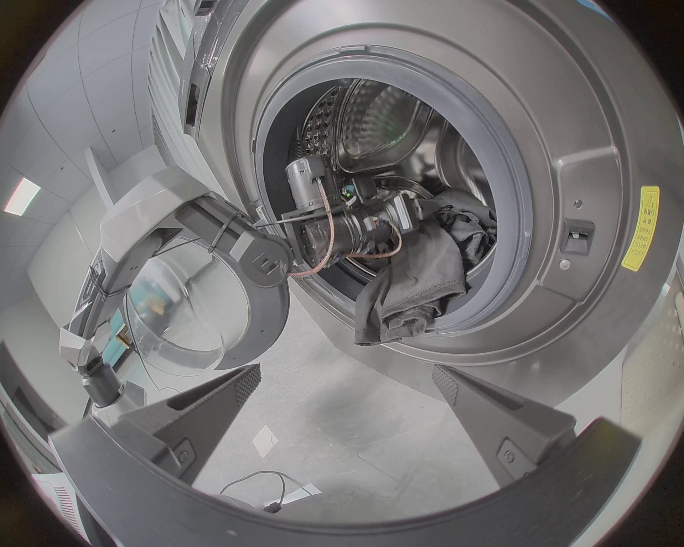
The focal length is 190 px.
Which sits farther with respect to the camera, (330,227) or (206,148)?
(206,148)

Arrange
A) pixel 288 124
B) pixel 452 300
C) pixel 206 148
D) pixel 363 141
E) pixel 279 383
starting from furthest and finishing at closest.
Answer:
pixel 279 383 > pixel 363 141 > pixel 206 148 > pixel 452 300 > pixel 288 124

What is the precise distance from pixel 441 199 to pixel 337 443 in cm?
61.8

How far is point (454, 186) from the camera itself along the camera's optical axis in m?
0.306

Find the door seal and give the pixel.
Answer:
[512,235]

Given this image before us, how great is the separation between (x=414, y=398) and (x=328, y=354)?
1.118 ft

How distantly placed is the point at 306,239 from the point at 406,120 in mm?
323

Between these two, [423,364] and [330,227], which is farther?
[423,364]

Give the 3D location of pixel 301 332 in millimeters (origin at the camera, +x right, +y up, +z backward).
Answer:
(-183, -269, -809)

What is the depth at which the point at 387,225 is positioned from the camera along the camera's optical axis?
22.5 centimetres

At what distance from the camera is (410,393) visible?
0.427 meters

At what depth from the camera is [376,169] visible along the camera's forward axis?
417mm

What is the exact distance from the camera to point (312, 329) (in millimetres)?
792

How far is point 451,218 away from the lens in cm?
27.5

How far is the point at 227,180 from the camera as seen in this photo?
0.955 feet

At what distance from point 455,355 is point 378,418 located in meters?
0.334

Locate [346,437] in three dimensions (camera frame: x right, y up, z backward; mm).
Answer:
(11, -440, -391)

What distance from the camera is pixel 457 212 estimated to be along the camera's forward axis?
267mm
